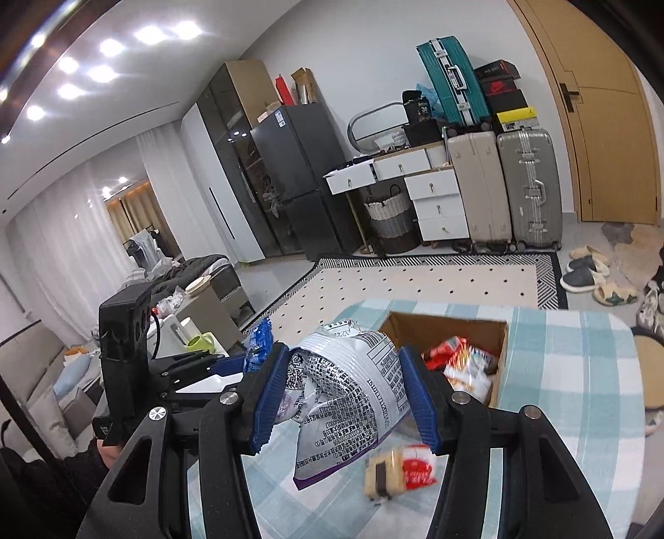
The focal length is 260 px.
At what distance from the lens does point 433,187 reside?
4.911 ft

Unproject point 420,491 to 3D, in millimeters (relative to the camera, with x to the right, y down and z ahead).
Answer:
(96, 254, 229)

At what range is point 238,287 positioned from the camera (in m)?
1.935

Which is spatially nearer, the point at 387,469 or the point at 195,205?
the point at 387,469

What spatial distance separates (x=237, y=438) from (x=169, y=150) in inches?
158.21

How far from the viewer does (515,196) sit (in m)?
1.201

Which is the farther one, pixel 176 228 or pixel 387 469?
pixel 176 228

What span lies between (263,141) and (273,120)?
25.2 cm

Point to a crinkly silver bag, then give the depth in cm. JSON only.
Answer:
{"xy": [345, 398], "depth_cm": 8.8}

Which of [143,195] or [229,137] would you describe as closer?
[229,137]

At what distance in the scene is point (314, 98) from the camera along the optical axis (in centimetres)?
192.1

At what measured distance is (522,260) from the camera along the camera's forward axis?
1.259 metres

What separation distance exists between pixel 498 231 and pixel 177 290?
2.084m

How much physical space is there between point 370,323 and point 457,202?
4.193 feet

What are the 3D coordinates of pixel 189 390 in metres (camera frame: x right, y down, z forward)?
(-0.109, 0.073, 0.145)

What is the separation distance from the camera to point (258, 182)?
2482 millimetres

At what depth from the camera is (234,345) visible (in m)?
1.531

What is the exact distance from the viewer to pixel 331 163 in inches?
81.92
